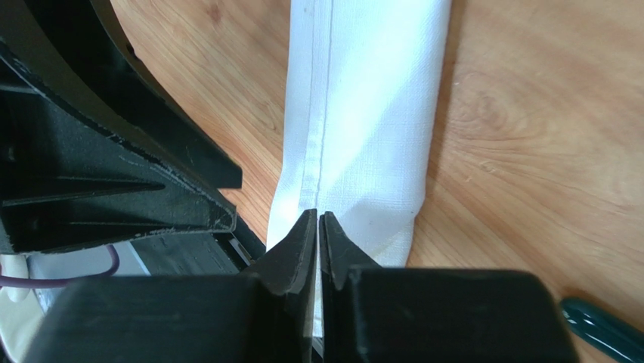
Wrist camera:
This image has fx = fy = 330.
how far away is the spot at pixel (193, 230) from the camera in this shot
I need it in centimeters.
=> 14.5cm.
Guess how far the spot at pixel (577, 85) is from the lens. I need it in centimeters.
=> 12.7cm.
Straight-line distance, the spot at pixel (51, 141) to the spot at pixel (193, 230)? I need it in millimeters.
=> 61mm.
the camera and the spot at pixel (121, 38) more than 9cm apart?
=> Yes.
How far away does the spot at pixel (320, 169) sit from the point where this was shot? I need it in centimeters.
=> 18.2cm.
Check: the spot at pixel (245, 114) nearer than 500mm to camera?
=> Yes.
